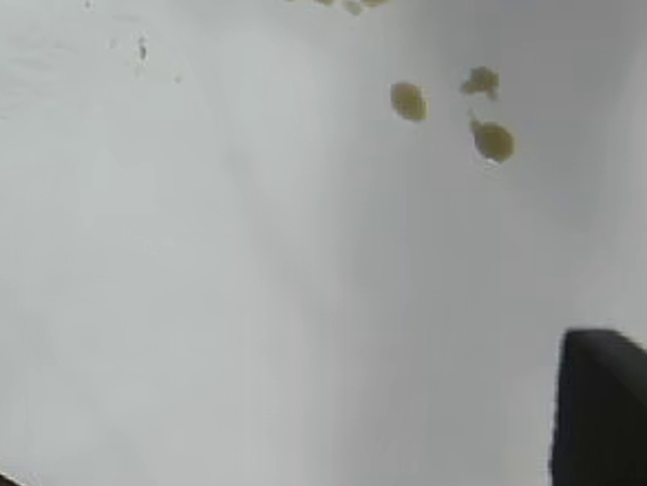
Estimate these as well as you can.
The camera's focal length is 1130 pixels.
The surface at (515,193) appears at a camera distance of 31.9 cm.
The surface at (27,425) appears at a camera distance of 45.4 cm.
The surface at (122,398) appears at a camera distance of 42.0 cm.
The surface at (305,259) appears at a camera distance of 36.3 cm.
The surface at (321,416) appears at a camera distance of 37.3 cm.
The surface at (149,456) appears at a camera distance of 41.9 cm.
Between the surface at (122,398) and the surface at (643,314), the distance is 19.7 cm.
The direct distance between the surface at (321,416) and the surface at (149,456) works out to 8.1 cm.
